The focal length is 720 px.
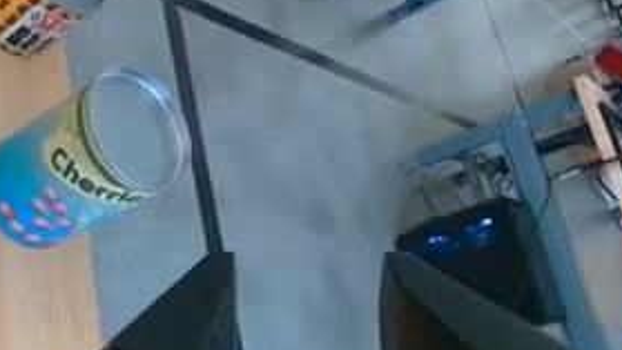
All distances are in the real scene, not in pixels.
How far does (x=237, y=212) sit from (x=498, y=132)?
53.06 inches

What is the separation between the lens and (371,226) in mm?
2949

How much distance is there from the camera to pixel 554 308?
9.119 ft

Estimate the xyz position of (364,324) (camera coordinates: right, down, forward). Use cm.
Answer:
(18.5, 54.1, 264.2)

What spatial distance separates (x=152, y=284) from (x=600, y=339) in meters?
1.825

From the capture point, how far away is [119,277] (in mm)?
1745

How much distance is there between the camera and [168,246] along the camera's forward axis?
6.323 ft

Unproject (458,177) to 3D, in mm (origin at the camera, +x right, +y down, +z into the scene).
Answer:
(679, 9, 3478)

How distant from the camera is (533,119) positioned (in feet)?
9.978

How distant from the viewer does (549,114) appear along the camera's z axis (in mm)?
3021

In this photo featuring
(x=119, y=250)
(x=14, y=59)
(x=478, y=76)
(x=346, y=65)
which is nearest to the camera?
(x=14, y=59)

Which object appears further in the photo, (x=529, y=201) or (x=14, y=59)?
(x=529, y=201)

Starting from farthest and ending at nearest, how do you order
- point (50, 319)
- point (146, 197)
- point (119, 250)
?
point (119, 250)
point (50, 319)
point (146, 197)

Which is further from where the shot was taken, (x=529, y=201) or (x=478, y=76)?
(x=478, y=76)

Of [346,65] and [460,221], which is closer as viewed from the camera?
[460,221]

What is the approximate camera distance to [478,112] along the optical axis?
452.6 centimetres

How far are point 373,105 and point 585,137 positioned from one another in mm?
906

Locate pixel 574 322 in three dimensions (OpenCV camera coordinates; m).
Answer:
(0.984, 0.557, 2.841)

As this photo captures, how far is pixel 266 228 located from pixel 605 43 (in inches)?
145.28

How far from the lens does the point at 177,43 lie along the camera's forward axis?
7.575 ft

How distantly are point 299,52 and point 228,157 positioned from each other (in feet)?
2.766

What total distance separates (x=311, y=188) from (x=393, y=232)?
574 millimetres

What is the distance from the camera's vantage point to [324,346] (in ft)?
7.802
